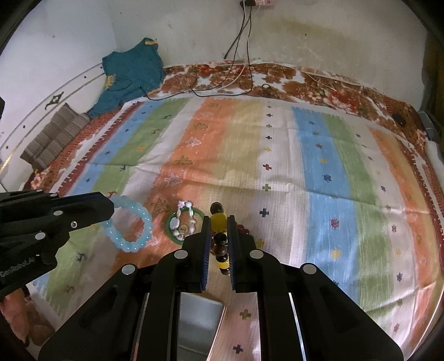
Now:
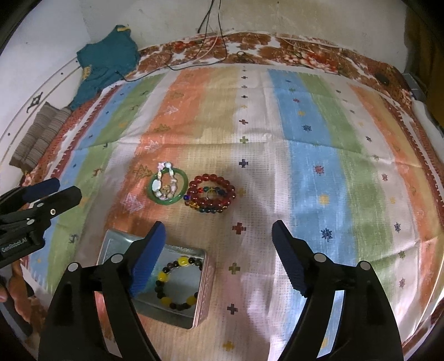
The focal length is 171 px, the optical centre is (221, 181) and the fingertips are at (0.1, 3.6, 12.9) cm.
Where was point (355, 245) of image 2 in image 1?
[358, 296]
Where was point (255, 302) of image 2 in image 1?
[261, 346]
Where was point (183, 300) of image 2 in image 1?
[192, 338]
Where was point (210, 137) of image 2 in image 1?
[233, 180]
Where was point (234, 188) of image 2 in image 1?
[253, 237]
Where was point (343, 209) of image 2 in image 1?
[351, 262]
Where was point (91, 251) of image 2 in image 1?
[100, 277]
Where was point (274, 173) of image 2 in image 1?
[292, 225]
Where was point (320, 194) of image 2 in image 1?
[332, 248]
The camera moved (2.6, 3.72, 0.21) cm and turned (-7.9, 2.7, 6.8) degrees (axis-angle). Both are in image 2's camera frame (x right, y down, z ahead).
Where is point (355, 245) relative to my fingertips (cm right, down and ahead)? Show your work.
In image 1: (358, 296)
Lens distortion: too large to triangulate
Depth: about 19.5 cm
Right of the camera: about 21.4 cm
Down from the camera: about 10.2 cm
From the fingertips = (right, down, depth) - fingertips = (21.4, 10.2, 19.5) - (0.1, 3.6, 12.9) = (21.3, 6.6, 6.6) cm
Would the fingertips close on that exact spot? no
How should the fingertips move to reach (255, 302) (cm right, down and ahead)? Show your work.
In image 1: (261, 346)
Lens distortion: too large to triangulate
Depth: about 17.0 cm
Right of the camera: about 4.3 cm
Down from the camera: about 15.0 cm
From the fingertips = (right, down, depth) - fingertips = (4.3, 15.0, 17.0) - (0.1, 3.6, 12.9) = (4.2, 11.4, 4.1) cm
Would the fingertips close on that exact spot? no
